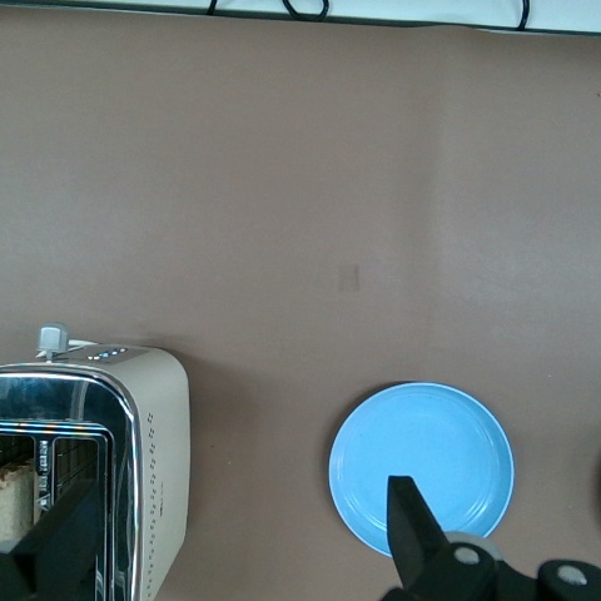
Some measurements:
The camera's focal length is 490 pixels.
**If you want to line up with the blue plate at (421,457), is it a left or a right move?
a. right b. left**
a

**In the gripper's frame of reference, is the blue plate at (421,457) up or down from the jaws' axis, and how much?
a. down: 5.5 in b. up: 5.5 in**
a

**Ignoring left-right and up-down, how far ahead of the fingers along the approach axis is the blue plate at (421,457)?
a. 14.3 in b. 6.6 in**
a

